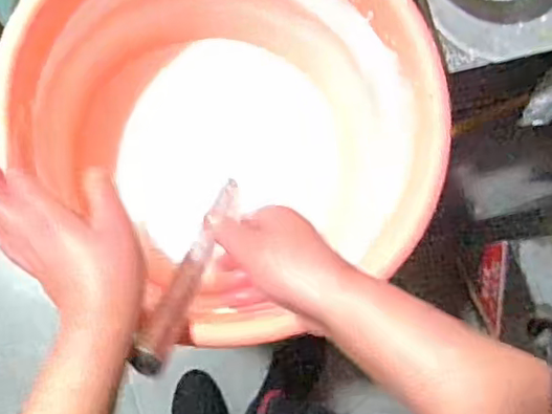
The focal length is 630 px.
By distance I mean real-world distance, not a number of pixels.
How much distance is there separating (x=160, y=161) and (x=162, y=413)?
637 mm

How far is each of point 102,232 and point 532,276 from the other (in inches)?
31.81

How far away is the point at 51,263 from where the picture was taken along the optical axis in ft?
1.377

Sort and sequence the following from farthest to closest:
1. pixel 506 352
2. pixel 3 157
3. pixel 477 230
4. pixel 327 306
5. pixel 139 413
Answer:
pixel 477 230 > pixel 139 413 > pixel 3 157 > pixel 327 306 > pixel 506 352

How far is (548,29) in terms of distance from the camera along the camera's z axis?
745mm

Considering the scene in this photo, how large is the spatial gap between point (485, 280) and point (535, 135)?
27.8 centimetres

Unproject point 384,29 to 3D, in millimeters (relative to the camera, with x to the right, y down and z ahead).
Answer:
(97, -159, 577)

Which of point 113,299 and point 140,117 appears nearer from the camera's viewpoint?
point 113,299

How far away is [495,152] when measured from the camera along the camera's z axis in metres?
1.251

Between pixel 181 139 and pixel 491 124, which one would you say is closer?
pixel 181 139

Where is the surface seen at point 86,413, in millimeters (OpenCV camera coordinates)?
(-114, 125, 376)

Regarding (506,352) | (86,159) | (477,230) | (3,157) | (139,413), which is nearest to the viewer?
(506,352)

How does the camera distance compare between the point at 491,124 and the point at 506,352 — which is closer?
the point at 506,352

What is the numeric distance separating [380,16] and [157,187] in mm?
316

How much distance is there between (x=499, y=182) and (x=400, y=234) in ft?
2.608

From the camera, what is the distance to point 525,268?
1040mm

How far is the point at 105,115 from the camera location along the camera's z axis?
2.374 ft

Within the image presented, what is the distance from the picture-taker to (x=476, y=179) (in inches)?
50.84

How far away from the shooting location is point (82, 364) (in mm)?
388

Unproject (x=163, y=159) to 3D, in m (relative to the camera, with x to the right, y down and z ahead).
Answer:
(-0.132, -0.055, 0.735)

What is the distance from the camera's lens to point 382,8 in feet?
1.844

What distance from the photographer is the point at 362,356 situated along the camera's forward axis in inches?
15.34

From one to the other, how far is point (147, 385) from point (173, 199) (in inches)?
22.68
